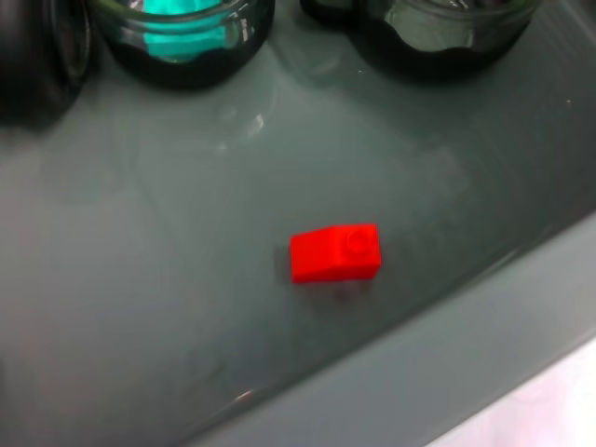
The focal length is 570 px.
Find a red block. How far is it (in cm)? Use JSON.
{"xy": [334, 253], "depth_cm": 19.7}
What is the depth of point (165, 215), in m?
0.227
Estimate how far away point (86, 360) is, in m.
0.207
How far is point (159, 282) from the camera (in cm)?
21.8
